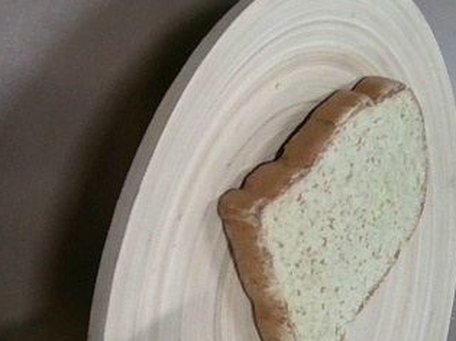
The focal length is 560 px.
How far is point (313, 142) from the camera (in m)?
0.247
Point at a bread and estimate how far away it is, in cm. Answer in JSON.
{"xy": [324, 216], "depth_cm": 25.4}
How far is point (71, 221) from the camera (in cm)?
19.3
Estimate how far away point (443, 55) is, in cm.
45.3
